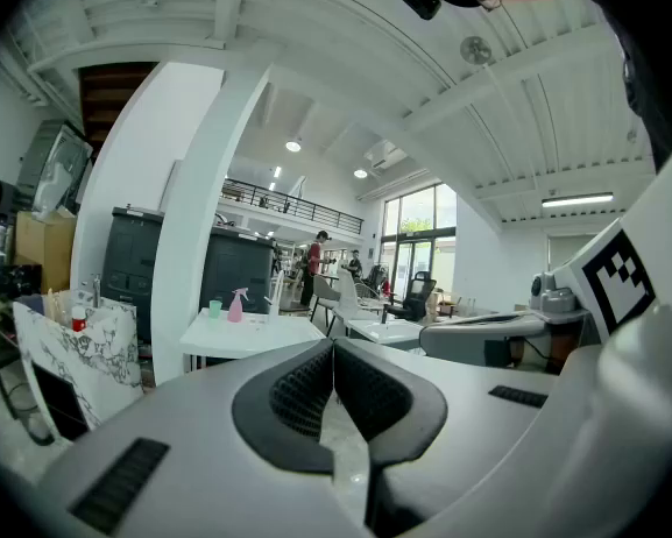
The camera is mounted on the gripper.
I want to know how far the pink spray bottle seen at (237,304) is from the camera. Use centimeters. Around 95 cm.
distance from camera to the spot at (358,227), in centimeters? Roughly 766 cm from the viewpoint.
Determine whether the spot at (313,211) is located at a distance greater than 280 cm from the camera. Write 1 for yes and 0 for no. 1
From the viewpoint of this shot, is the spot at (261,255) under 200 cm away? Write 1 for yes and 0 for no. 1
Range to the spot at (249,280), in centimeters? 119 cm, roughly.
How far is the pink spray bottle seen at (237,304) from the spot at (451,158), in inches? Roughly 113 in in a straight line.
